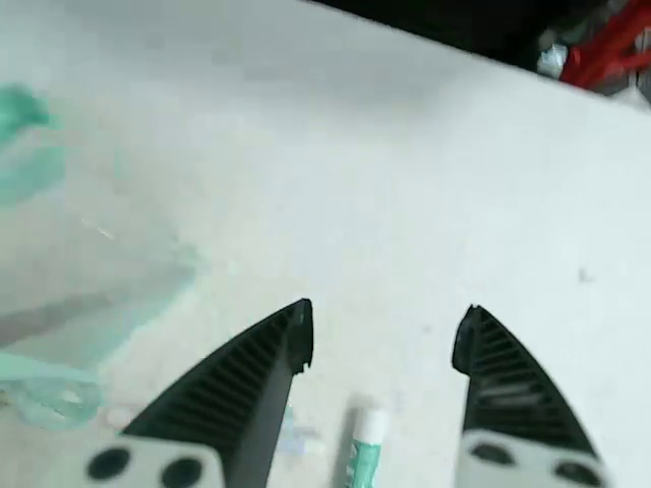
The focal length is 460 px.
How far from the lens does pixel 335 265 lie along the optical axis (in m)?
0.338

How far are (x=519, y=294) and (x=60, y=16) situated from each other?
431 millimetres

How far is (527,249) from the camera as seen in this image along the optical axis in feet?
1.171

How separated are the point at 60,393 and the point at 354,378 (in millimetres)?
191

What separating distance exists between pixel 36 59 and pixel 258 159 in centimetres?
19.6

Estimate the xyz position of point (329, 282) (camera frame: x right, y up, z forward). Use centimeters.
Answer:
(-0.5, -2.8, 33.5)

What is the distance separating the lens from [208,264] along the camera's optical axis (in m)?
0.328

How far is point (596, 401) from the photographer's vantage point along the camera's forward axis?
33.0cm

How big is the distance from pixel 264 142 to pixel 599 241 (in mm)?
276

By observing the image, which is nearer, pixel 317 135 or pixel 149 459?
pixel 149 459

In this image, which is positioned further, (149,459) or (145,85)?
(145,85)

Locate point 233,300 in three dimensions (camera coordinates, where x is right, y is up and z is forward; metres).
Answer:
(-0.072, -0.040, 0.324)

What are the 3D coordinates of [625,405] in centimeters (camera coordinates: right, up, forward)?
(20.9, -11.6, 33.2)

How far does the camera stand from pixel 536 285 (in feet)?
1.148

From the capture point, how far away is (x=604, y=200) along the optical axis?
0.375 meters

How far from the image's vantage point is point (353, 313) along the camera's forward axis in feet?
1.083

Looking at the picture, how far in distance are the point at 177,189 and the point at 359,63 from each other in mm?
184

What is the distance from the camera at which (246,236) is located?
13.29 inches

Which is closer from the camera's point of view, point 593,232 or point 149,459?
point 149,459

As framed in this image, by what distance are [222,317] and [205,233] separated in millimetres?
63

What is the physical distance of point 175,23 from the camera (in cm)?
38.5
